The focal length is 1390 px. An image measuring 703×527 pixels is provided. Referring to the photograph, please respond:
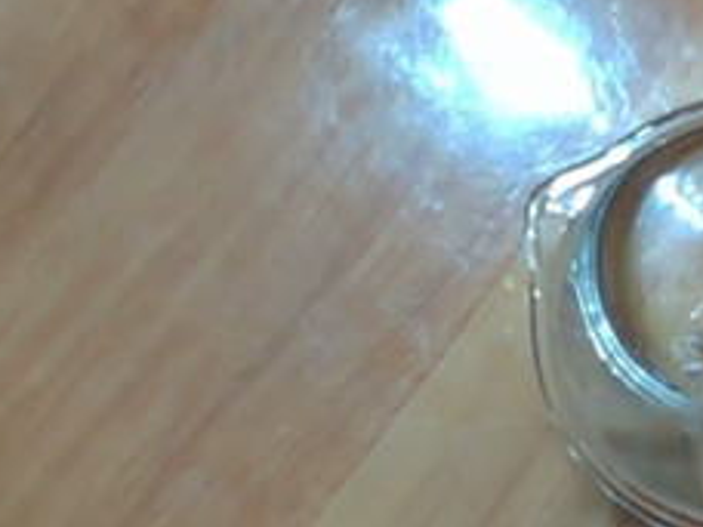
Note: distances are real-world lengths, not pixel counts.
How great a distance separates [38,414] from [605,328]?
0.149 meters

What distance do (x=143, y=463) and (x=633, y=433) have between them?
0.127 metres

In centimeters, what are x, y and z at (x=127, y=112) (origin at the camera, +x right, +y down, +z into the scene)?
(-5.5, -3.8, 35.7)

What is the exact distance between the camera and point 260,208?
1.154ft

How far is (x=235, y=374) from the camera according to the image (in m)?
0.358

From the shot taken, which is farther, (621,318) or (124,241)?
(124,241)

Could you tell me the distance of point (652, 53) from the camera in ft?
1.072

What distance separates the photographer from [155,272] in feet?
1.179

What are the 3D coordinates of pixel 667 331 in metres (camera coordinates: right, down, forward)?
(0.075, 0.016, 0.327)

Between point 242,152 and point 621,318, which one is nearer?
point 621,318

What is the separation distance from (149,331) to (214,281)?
0.84 inches

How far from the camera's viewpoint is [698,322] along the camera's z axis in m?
0.326

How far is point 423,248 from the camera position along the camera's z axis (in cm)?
34.4

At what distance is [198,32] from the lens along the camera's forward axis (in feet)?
1.151

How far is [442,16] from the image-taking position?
0.337m

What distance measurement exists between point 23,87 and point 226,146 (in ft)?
0.176

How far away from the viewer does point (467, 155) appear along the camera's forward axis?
33.9 cm

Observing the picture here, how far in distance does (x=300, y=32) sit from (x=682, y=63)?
0.306 feet

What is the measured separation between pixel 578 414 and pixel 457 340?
0.118 ft

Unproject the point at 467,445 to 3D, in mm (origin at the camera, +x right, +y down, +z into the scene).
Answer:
(29, 45, 346)

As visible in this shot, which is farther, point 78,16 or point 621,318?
point 78,16
